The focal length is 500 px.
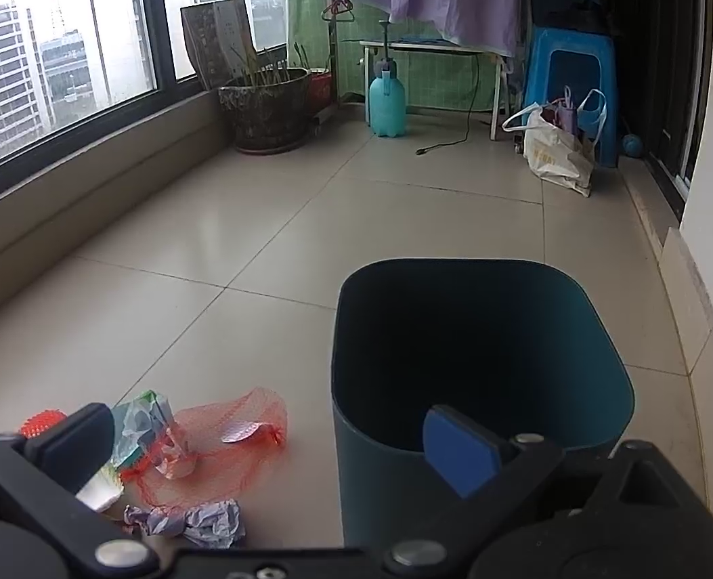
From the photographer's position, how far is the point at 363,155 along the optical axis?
1.592 meters

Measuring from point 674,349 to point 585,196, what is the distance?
2.171 feet

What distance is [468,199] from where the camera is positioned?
4.269ft

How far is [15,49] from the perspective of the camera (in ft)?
2.979

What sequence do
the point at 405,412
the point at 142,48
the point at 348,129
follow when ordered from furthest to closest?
the point at 348,129 > the point at 142,48 > the point at 405,412

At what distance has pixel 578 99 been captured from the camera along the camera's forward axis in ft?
4.764

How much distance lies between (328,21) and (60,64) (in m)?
1.097

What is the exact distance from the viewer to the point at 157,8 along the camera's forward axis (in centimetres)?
129.8

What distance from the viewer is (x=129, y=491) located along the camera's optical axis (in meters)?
0.561

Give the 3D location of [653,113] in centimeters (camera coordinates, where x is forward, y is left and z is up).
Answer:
(138.6, -100.3, 57.0)

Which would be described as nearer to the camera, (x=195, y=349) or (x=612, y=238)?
(x=195, y=349)

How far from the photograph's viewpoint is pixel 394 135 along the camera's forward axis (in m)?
1.752

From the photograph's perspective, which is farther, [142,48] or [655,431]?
[142,48]

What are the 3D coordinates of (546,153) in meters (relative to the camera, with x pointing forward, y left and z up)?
(1.370, -0.564, 0.393)

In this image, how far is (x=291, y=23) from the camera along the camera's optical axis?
1.905 meters

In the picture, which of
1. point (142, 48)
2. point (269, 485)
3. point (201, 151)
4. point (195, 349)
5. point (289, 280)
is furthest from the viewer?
point (201, 151)

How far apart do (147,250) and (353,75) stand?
3.893 ft

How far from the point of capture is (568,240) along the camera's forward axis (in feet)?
3.682

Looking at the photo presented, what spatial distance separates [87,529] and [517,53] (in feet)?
5.610

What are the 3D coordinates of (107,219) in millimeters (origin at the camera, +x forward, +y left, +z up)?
(1233, 665, 194)

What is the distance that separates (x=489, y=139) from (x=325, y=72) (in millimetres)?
660

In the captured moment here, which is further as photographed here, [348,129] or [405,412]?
[348,129]

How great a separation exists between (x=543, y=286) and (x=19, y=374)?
2.725ft
